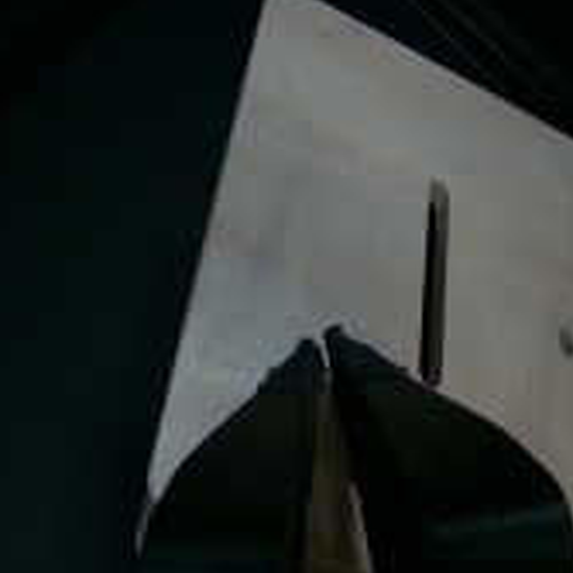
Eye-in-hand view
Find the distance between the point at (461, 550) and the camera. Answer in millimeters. Depth: 70 millimeters.
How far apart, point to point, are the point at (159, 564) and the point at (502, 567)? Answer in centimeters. ~4.5 centimeters
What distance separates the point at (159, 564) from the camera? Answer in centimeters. 7.1 centimeters or so.
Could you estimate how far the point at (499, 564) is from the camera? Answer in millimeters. It's 69 millimeters away.
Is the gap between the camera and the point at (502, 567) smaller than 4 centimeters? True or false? false
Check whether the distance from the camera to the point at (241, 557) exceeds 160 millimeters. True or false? false
